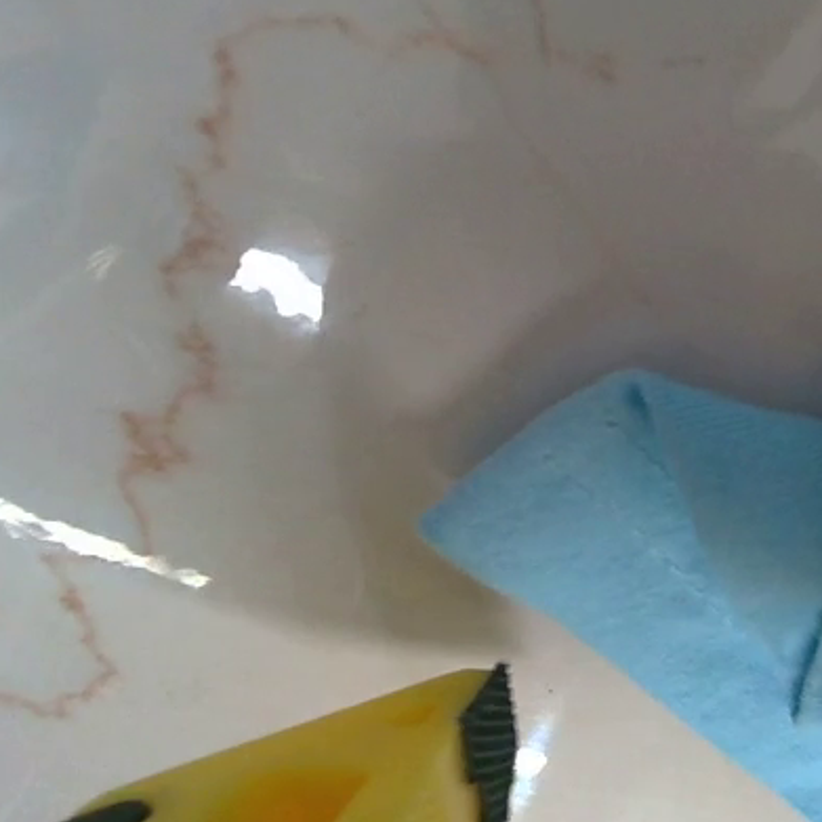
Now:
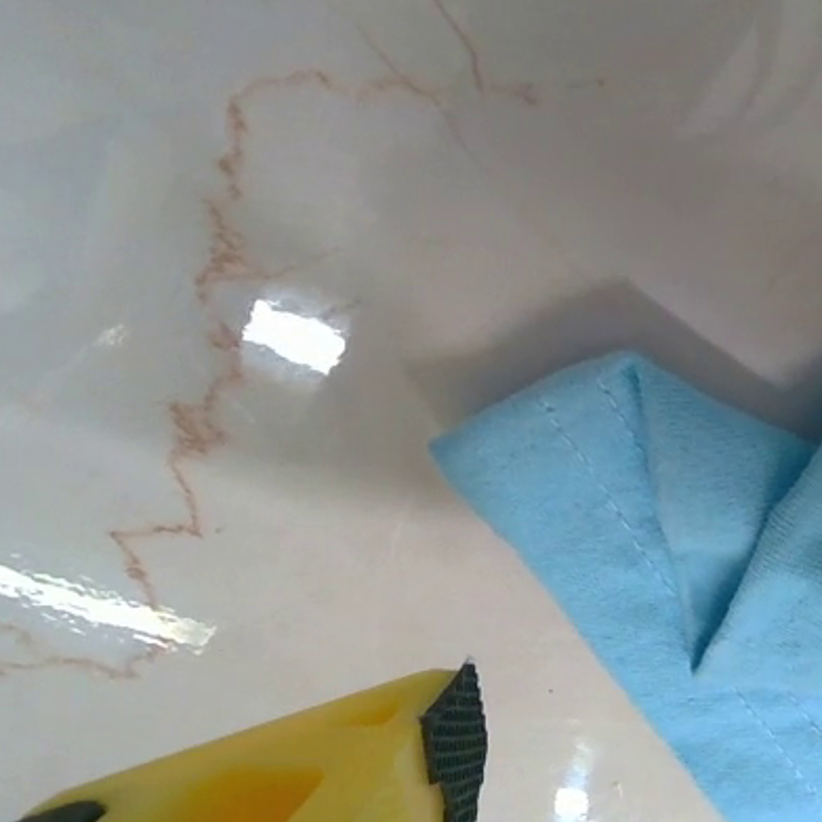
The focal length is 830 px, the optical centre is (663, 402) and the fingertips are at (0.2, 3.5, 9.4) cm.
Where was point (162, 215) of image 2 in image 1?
[123, 182]
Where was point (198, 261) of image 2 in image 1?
[167, 244]
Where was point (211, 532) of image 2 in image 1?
[167, 567]
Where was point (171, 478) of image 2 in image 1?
[120, 499]
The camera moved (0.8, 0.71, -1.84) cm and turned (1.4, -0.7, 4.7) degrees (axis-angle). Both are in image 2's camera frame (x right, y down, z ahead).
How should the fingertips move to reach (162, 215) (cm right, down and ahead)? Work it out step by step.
In image 1: (123, 182)
Lens distortion: small
Without the rotation = (123, 182) rotated by (-1.4, 0.7, -4.7) degrees = (125, 249)
Parallax in x = 125 - 162 = -37 px
Pixels from centre = 125 - 663 = -538 px
Depth = (focal length × move right - pixels from centre × move ahead) / parallax = (830 × 0.8 - (-538) × (-1.84)) / (-37) = (664 - 989.92) / (-37) = -325.92 / (-37) = 8.8 cm
Right of the camera = (x - centre x) × depth / focal length = (162 - 663) × 8.8 / 830 = -5.3 cm
Down from the camera = (y - centre y) × depth / focal length = (215 - 402) × 8.8 / 830 = -2.0 cm
From the fingertips = (right, down, depth) - fingertips = (-5.3, -2.0, 8.8) - (0.2, 3.5, 9.4) = (-5.5, -5.5, -0.6) cm
Would the fingertips close on that exact spot? no
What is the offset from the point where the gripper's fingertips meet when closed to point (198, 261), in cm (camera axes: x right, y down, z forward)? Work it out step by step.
In image 1: (167, 244)
Lens distortion: small
Without the rotation = (167, 244) rotated by (-1.4, 0.7, -4.7) degrees = (172, 306)
Parallax in y = 306 - 261 = 45 px
Pixels from centre = 306 - 402 = -96 px
Depth = (focal length × move down - pixels from centre × move ahead) / parallax = (830 × 0.71 - (-96) × (-1.84)) / 45 = (589.3 - 176.64) / 45 = 412.66 / 45 = 9.2 cm
Right of the camera = (x - centre x) × depth / focal length = (198 - 663) × 9.2 / 830 = -5.2 cm
Down from the camera = (y - centre y) × depth / focal length = (261 - 402) × 9.2 / 830 = -1.6 cm
From the fingertips = (right, down, depth) - fingertips = (-5.2, -1.6, 9.2) - (0.2, 3.5, 9.4) = (-5.4, -5.1, -0.2) cm
Would the fingertips close on that exact spot? no
